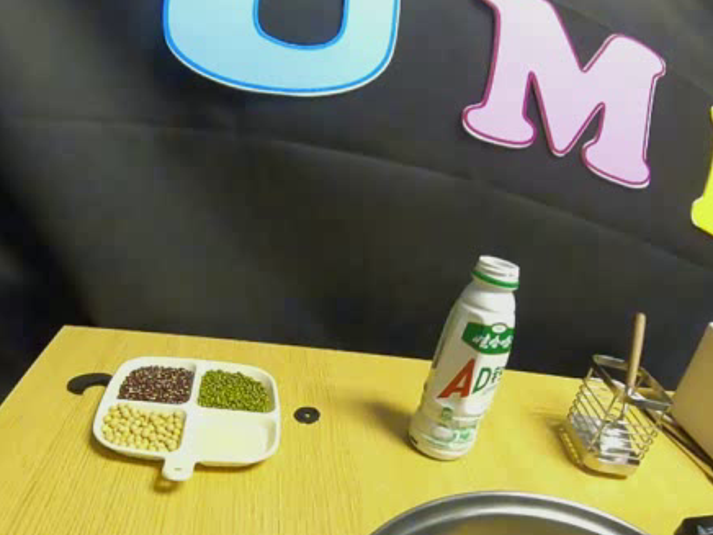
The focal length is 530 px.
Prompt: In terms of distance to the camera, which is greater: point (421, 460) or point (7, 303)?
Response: point (7, 303)

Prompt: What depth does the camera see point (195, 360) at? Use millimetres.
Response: 505

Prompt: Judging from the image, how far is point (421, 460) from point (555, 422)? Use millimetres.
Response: 225

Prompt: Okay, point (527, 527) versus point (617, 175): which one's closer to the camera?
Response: point (527, 527)

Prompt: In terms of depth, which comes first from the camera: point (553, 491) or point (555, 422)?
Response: point (553, 491)

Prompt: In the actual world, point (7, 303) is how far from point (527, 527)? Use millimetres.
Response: 627

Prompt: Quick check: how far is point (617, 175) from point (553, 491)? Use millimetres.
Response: 601

